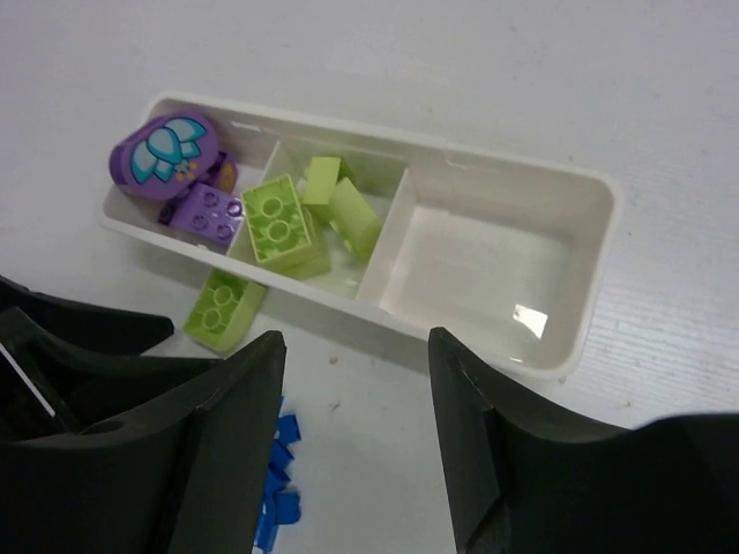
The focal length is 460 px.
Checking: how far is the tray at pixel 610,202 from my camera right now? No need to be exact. 20 cm
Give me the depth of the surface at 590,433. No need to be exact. 6 cm
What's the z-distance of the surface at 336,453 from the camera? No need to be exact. 26 cm
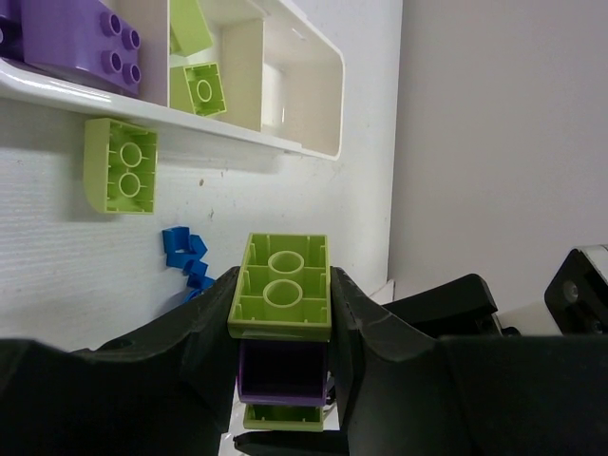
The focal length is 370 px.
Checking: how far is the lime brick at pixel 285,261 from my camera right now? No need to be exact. 14 cm
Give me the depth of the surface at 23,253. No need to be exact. 17 cm
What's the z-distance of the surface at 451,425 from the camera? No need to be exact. 4 cm
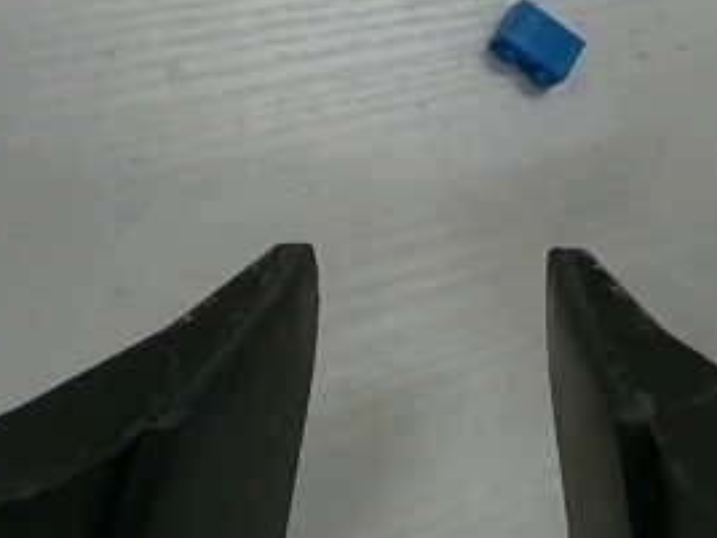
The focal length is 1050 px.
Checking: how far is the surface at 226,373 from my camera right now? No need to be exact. 10 cm
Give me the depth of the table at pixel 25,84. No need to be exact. 18 cm
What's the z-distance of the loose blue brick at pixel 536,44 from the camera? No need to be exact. 20 cm
